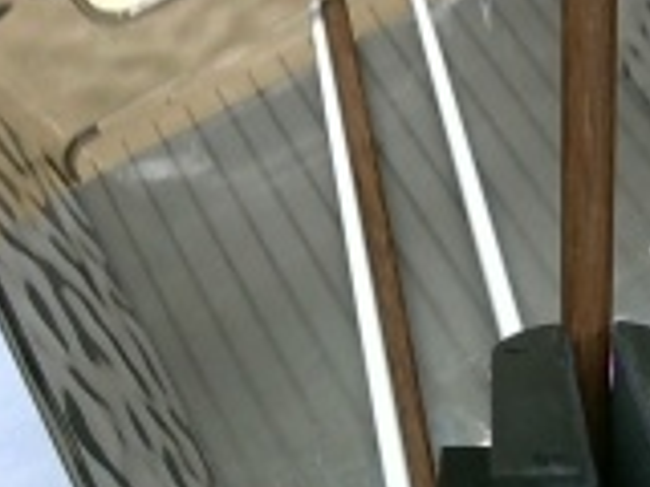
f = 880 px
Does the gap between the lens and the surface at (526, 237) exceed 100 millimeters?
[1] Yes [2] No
1
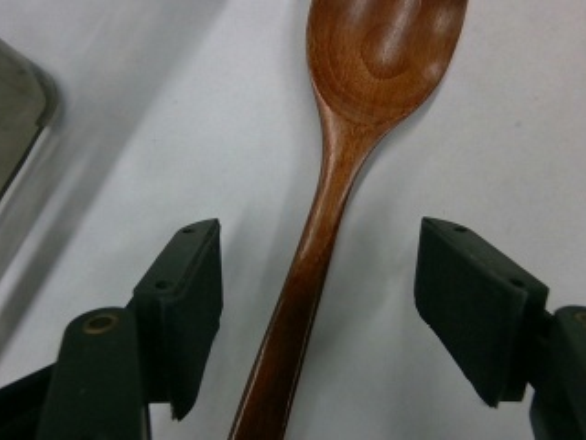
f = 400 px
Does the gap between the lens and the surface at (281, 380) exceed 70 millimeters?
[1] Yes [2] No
1
